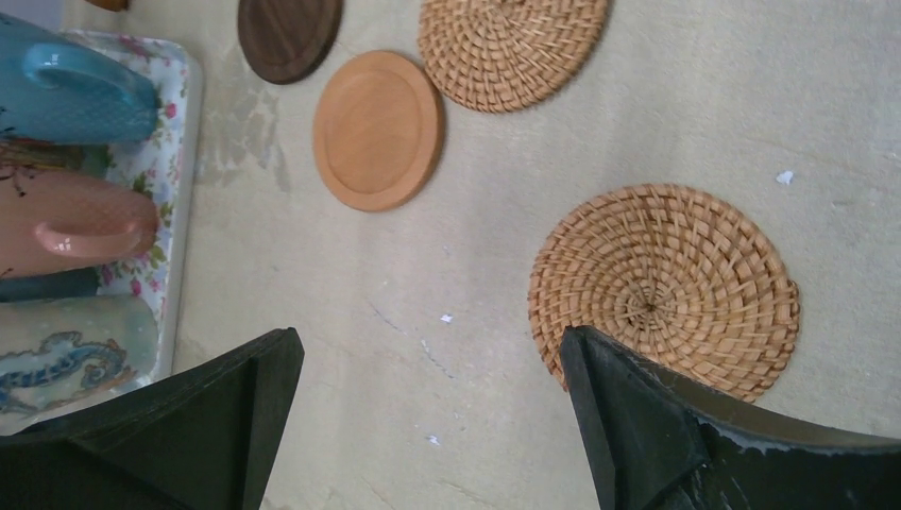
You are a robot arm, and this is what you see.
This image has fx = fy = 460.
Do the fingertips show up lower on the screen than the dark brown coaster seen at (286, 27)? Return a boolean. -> True.
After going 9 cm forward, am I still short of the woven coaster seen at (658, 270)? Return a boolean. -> false
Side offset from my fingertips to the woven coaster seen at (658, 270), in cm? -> Around 9.4 cm right.
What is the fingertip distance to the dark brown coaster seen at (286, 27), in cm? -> The dark brown coaster seen at (286, 27) is 24.2 cm away.
